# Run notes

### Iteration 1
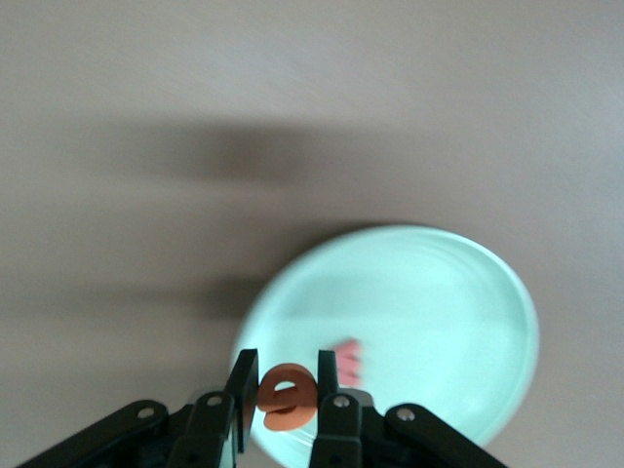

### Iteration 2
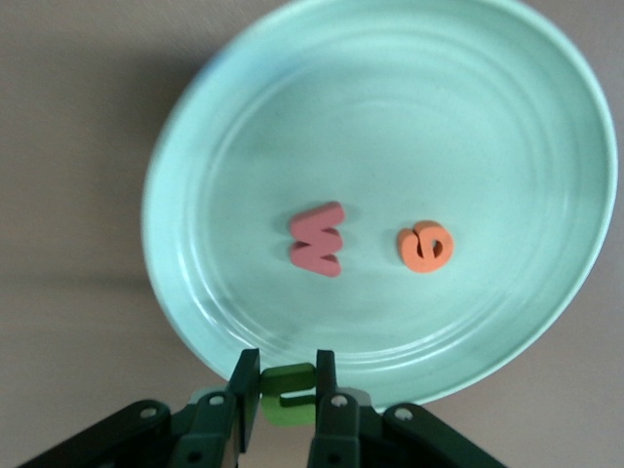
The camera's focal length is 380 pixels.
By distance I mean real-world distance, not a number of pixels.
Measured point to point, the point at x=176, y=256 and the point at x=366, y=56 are 4.4 inches apart.
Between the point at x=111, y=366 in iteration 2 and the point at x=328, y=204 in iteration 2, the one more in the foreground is the point at x=328, y=204 in iteration 2.
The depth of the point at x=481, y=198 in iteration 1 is 9.6 inches.
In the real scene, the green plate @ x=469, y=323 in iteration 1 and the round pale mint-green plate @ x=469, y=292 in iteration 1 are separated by 1.0 inches, point to point.
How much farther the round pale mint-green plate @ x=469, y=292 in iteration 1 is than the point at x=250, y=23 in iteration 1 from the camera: 2.2 inches.
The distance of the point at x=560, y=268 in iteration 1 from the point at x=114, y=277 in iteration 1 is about 11.9 inches.
